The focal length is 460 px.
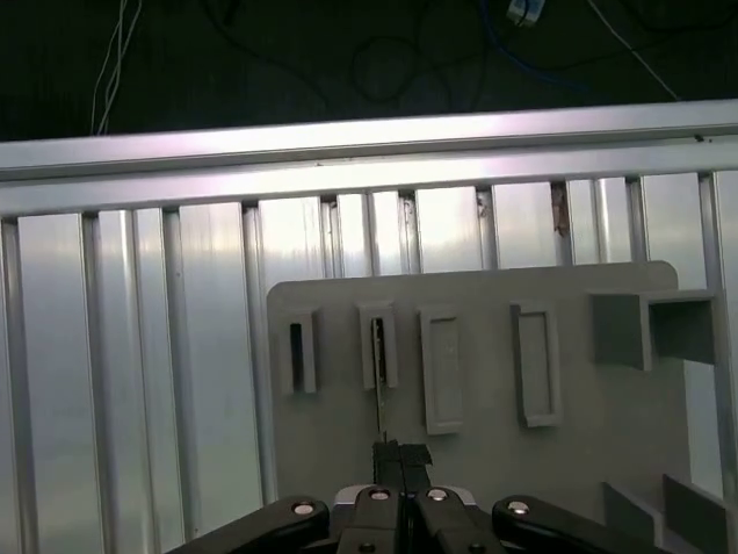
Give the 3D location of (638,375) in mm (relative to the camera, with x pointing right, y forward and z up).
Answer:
(136, 229, -50)

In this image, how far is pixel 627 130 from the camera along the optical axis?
0.240m

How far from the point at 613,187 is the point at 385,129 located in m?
0.123

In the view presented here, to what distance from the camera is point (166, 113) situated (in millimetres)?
1060

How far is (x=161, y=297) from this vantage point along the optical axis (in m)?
0.230

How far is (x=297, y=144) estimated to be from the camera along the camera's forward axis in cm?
23.3

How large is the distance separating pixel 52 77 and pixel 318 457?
1.225 metres

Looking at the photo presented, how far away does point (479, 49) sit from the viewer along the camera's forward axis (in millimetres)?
1090

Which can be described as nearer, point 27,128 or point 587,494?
point 587,494

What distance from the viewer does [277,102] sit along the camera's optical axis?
107.0 centimetres

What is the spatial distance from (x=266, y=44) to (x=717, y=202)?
3.478ft

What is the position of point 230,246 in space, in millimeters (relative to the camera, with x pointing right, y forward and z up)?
(-70, 232, 15)

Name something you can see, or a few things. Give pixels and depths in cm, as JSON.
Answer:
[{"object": "slot block", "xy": [378, 345], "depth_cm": 20.6}, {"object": "grey holder plate", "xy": [498, 465], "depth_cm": 22.5}]

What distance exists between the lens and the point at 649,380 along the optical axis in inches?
9.04

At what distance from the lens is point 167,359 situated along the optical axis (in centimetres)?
22.8

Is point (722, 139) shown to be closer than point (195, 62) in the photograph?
Yes

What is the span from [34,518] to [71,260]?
0.128 metres
